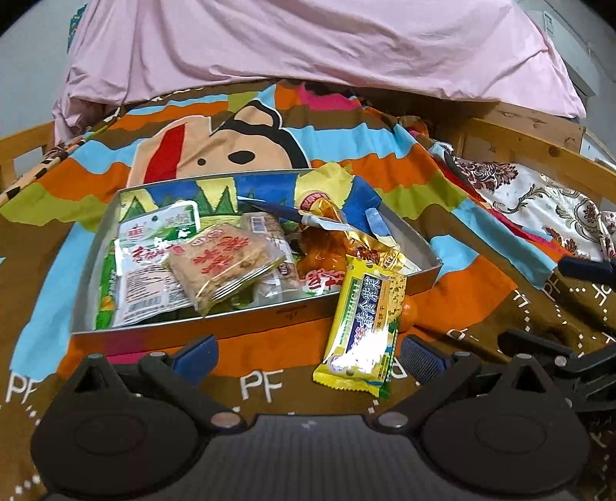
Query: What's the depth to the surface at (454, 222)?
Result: 14.7 inches
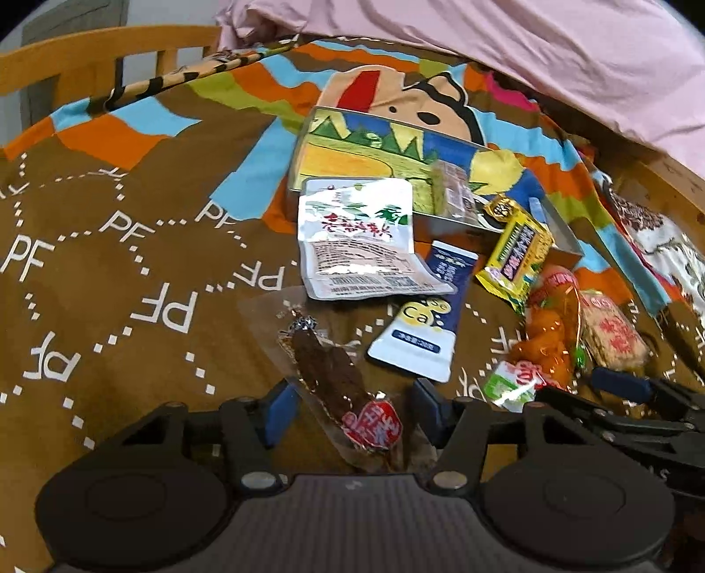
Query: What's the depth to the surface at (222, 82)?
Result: 13.3 inches
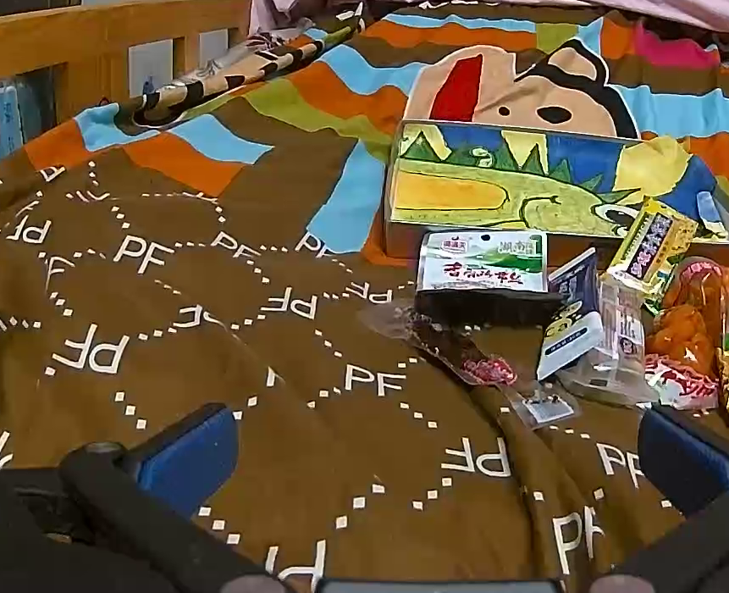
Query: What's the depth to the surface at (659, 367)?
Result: 14.3 inches
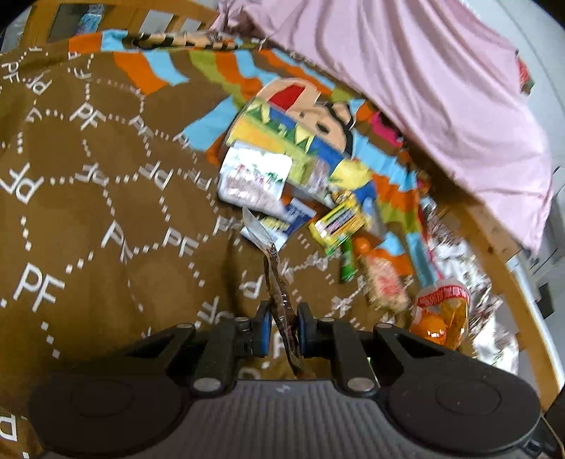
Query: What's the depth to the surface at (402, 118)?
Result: 29.1 inches
